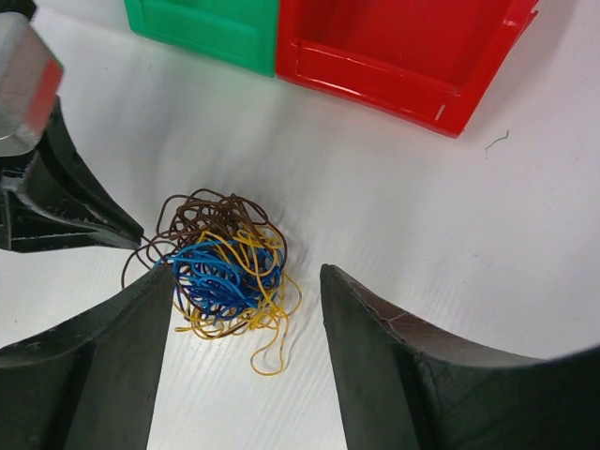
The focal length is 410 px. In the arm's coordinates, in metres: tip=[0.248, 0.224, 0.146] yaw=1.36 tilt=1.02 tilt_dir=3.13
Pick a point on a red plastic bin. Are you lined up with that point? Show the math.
Red plastic bin: at (406, 55)
Going straight down, the gripper lands at: (308, 268)
Gap right in the picture ~ 0.069 m
Gap up in the picture ~ 0.141 m
Picture right, in the arm's axes = (cos(yaw), sin(yaw)) = (cos(1.36), sin(1.36)) = (0.209, 0.978)
Picture up, in the arm's axes = (-sin(yaw), cos(yaw)) = (-0.978, 0.209)
Move = gap right * picture right + gap up * picture up = 0.069 * (0.209, 0.978) + 0.141 * (-0.978, 0.209) = (-0.123, 0.097) m
Goal = tip + move = (0.248, 0.224) + (-0.123, 0.097) = (0.125, 0.321) m
Length of the move = sqrt((-0.123)**2 + 0.097**2) = 0.157 m
Lined up (within 0.02 m)? 0.157 >= 0.02, so no
